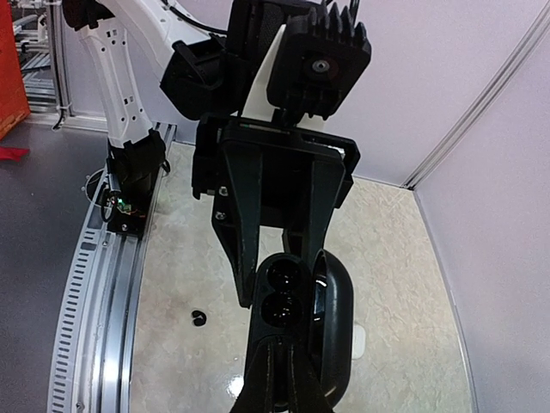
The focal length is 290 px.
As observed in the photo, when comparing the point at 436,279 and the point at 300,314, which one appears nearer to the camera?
the point at 300,314

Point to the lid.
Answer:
[357, 339]

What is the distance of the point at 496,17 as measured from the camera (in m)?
0.437

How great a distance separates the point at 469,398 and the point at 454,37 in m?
0.828

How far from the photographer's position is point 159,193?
0.553 metres

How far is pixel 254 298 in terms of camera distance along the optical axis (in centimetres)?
11.1

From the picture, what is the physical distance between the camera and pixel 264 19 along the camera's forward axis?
0.177 m

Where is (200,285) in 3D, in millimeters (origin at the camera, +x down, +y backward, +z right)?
(135, -474, -128)

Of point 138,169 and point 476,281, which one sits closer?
point 138,169

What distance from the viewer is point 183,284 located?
46.3 centimetres

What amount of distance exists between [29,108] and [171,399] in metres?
0.728

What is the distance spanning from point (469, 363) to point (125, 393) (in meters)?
0.741

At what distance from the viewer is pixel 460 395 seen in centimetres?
47.7

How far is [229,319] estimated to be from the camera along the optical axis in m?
0.453

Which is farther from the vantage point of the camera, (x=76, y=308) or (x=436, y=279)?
(x=436, y=279)

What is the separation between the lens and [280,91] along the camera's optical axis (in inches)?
4.94

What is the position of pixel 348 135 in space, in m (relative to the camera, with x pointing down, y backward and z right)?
(-0.181, -0.735, 0.188)

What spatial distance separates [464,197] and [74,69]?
101.8cm
